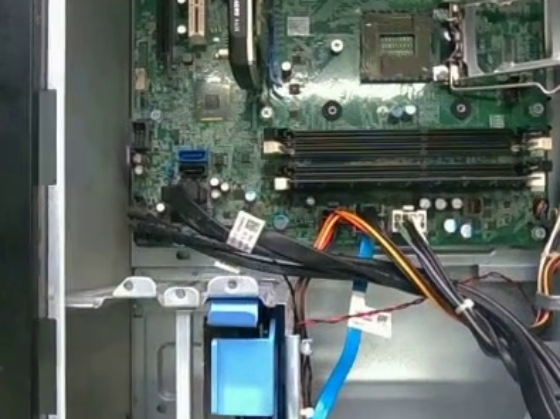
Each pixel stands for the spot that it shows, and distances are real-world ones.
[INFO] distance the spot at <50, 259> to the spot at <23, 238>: 0.011m
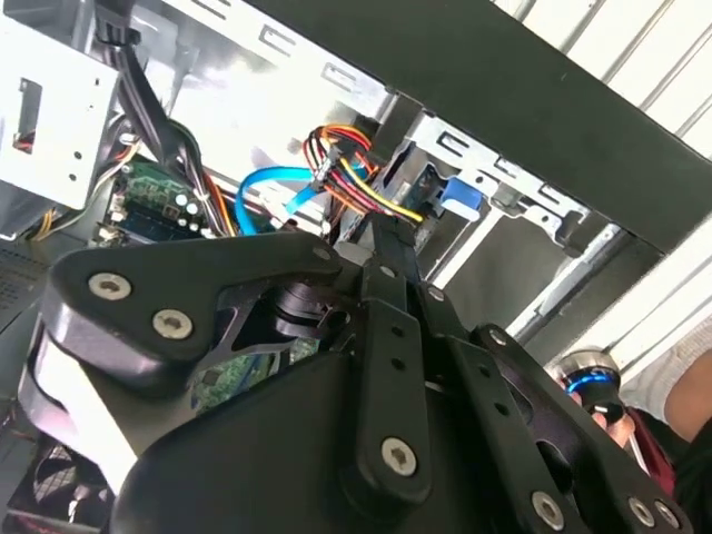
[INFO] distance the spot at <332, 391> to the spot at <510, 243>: 0.225m
